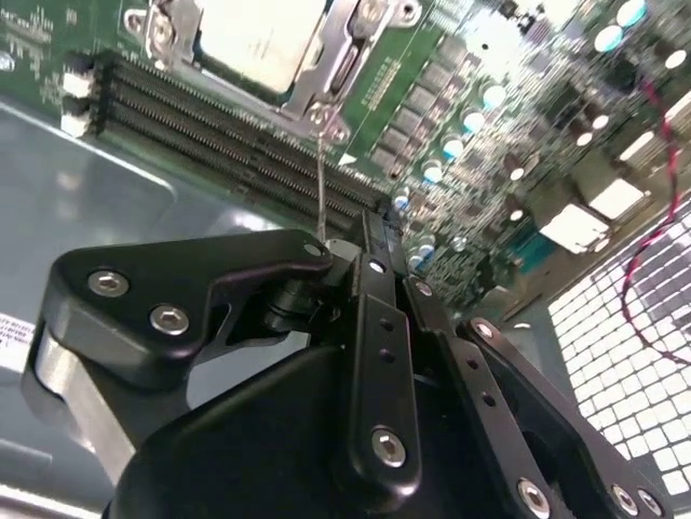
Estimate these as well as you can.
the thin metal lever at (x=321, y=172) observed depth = 20.8cm.
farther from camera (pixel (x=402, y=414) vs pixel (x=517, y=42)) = Pixel (x=517, y=42).
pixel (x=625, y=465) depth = 9.0cm.
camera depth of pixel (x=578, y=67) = 16.5cm.
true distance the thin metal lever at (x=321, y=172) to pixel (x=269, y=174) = 2.6cm.
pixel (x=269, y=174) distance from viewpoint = 21.2cm.
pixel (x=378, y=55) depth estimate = 17.2cm.
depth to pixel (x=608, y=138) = 17.9cm.
